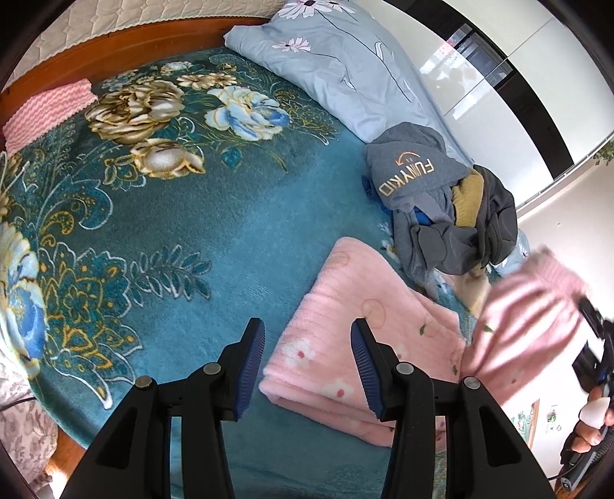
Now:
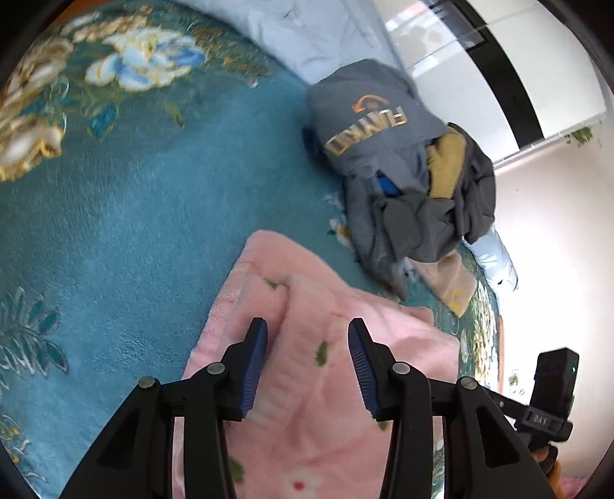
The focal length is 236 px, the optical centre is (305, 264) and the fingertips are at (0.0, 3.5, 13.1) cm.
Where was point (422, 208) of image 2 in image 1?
[446, 232]
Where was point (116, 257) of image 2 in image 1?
[254, 240]
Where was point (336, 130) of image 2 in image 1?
[385, 178]
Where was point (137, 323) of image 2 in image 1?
[265, 278]
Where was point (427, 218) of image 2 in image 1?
[450, 240]
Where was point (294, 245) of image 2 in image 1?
[367, 247]
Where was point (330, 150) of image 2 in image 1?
[382, 192]
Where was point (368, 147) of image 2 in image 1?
[407, 190]
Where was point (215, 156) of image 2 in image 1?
[309, 193]
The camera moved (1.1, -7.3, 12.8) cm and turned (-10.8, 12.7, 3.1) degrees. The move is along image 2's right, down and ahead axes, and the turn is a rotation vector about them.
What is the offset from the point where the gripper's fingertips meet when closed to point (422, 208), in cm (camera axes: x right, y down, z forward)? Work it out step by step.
Same point in image 1: (446, 232)
Lens distortion: too large to triangulate
Depth by eye ≈ 29.2 cm
Right of the camera ≈ 16.2 cm
Down from the camera ≈ -7.8 cm
Offset = (right, down, depth) - fingertips = (16.2, -7.8, 29.2) - (0.0, 3.5, 13.1) = (16.2, -11.3, 16.1) cm
Would closing now pinch that exact spot? no
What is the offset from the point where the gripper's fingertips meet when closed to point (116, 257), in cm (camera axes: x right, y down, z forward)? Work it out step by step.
Same point in image 1: (254, 240)
Lens distortion: too large to triangulate
Depth by eye ≈ 13.5 cm
Right of the camera ≈ -14.2 cm
Down from the camera ≈ -0.5 cm
Offset = (right, down, depth) - fingertips = (-14.2, -0.5, 13.5) - (0.0, 3.5, 13.1) = (-14.2, -4.0, 0.4) cm
Would closing now pinch that exact spot? no
